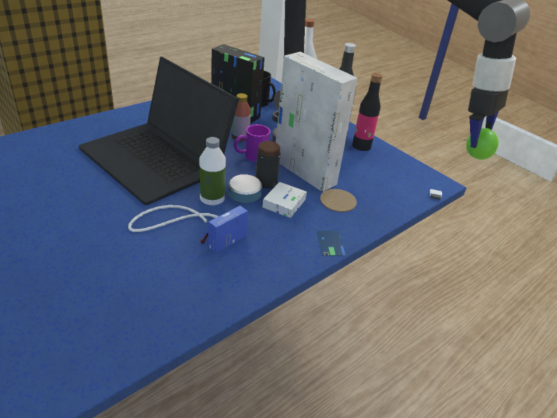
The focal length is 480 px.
1. Of the two, the bottle located at 241,117 and the box located at 313,118, which one is farther back?
the bottle
2. Of the two, the can located at 244,188 and the surface at 320,324, which one is farther back?
the surface at 320,324
3. Of the two, the surface at 85,111 and the surface at 250,346, which one is farther back?
the surface at 85,111
4. Of the two, the surface at 271,384 and the surface at 303,159, which one is farther back?
the surface at 271,384
5. Could you work out the distance between the bottle located at 241,117 and the can located at 244,188? No need to be exact.
~30 centimetres
6. Range to the surface at 242,97? No need to be exact.
~138 centimetres
7. What's the range from the camera to the surface at 89,129? No need to be exact.
~143 centimetres
